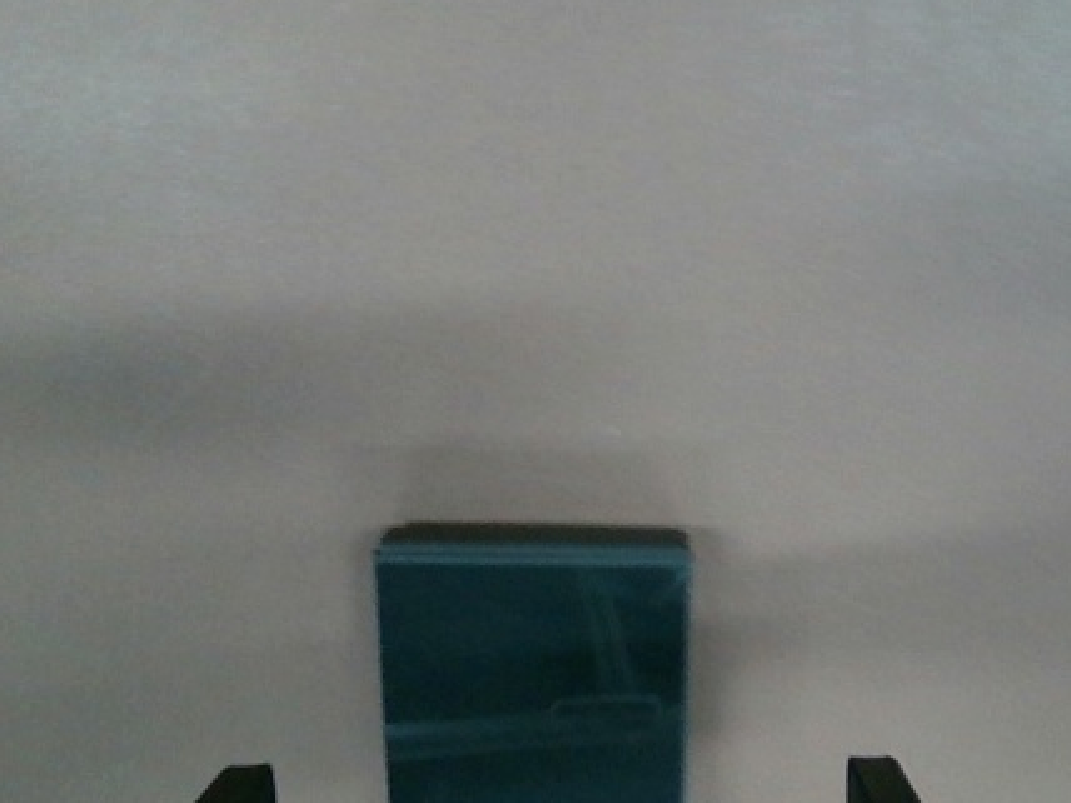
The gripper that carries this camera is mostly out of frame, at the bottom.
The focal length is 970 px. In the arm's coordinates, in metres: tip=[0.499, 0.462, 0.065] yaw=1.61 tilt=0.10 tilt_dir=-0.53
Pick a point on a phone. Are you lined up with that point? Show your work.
Phone: pixel (536, 696)
Spot straight below the gripper: (587, 650)
Gap right in the image: about -0.011 m
Gap up in the image: about -0.012 m
Image right, in the arm's axes = (cos(yaw), sin(yaw)) = (cos(1.61), sin(1.61)) = (-0.039, 0.999)
Image up, in the arm's axes = (-sin(yaw), cos(yaw)) = (-0.999, -0.039)
Move = gap right * image right + gap up * image up = -0.011 * (-0.039, 0.999) + (-0.012) * (-0.999, -0.039) = (0.012, -0.011) m
New position = tip + move = (0.499, 0.462) + (0.012, -0.011) = (0.511, 0.451) m
Length of the move = sqrt(0.012^2 + (-0.011)^2) = 0.016 m
Lined up (within 0.02 m)? 0.016 < 0.02, so yes
